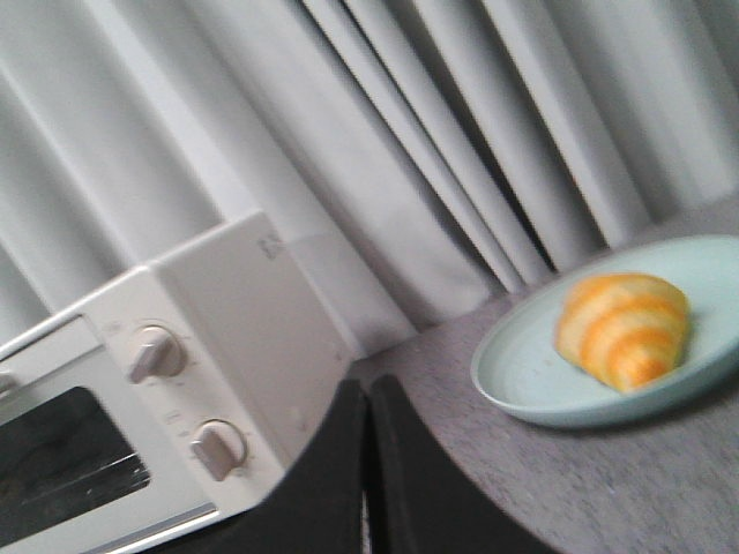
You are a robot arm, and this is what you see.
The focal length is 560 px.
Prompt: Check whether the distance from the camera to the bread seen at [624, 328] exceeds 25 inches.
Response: no

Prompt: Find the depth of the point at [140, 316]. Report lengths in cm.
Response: 37.3

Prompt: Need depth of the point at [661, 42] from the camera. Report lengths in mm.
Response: 534

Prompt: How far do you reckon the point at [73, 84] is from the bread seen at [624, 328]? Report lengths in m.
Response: 0.625

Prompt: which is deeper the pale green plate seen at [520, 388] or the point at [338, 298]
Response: point at [338, 298]

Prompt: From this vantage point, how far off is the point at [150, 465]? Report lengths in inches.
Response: 16.3

